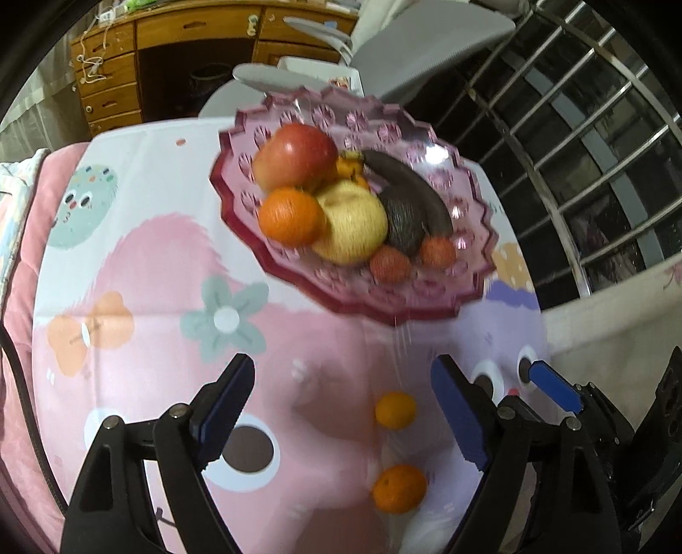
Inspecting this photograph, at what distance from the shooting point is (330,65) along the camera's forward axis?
591 mm

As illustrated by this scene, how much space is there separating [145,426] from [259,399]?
0.123 metres

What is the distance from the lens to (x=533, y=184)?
0.423 meters

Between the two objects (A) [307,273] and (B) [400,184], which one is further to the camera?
(B) [400,184]

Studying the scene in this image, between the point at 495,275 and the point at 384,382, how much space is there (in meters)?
0.224

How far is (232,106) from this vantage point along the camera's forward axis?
53.0cm

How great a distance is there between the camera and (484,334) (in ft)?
0.889

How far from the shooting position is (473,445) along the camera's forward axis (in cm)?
6.5

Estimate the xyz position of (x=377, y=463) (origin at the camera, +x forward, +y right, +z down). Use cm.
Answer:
(18.6, 3.2, 14.8)

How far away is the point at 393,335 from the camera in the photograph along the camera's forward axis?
0.232 m

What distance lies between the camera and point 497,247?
336mm

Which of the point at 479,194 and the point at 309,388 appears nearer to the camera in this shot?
the point at 309,388

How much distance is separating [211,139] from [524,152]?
2.023 feet

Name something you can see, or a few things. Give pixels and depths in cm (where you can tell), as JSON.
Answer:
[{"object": "dark banana", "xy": [409, 187], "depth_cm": 24.6}, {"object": "yellow apple", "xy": [354, 225], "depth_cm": 17.7}, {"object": "pink glass fruit bowl", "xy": [426, 298]}, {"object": "avocado", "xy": [403, 223], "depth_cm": 21.4}, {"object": "metal window grille", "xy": [576, 148]}, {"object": "red apple", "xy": [294, 155], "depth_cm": 16.3}]

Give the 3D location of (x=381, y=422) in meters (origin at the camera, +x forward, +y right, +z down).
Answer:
(0.185, 0.033, 0.104)

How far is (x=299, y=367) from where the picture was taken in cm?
19.7

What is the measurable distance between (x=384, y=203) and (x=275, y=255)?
116 millimetres

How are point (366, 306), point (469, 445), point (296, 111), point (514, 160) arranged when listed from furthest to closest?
point (514, 160) > point (296, 111) > point (366, 306) > point (469, 445)
